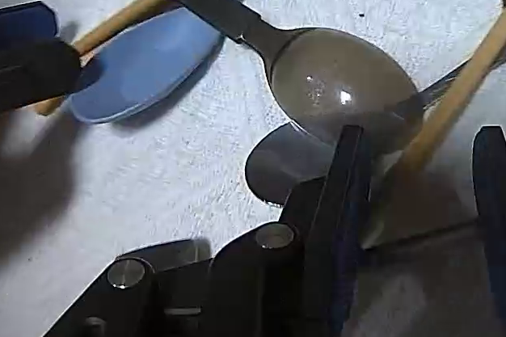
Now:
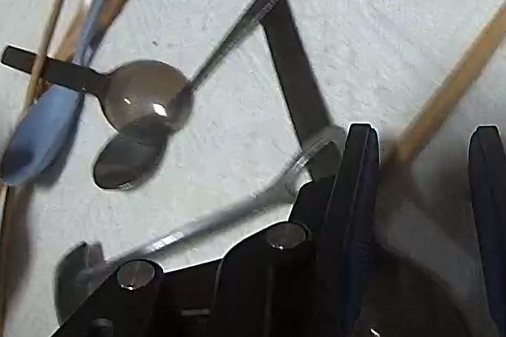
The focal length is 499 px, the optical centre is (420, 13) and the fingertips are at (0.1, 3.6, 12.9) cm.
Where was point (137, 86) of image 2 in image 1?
[335, 68]
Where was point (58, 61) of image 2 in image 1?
out of view
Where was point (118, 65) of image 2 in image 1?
[300, 23]
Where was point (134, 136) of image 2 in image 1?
[323, 136]
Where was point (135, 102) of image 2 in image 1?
[327, 88]
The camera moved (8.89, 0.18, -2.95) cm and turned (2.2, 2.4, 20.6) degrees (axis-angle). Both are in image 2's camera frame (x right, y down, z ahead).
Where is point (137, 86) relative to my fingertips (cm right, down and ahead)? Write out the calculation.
Same point in image 1: (335, 68)
Lens distortion: too large to triangulate
Depth by eye ≈ 16.8 cm
Right of the camera ≈ -10.9 cm
Down from the camera ≈ 2.8 cm
Offset = (right, down, depth) - fingertips = (-10.9, 2.8, 16.8) - (0.1, 3.6, 12.9) = (-11.0, -0.8, 3.9) cm
Between the fingers? no
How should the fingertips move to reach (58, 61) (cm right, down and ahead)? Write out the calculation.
Same point in image 1: out of view, so can't triangulate
Depth by eye ≈ 19.2 cm
Right of the camera ≈ -17.3 cm
Down from the camera ≈ 2.3 cm
Offset = (right, down, depth) - fingertips = (-17.3, 2.3, 19.2) - (0.1, 3.6, 12.9) = (-17.4, -1.3, 6.3) cm
Between the fingers? no
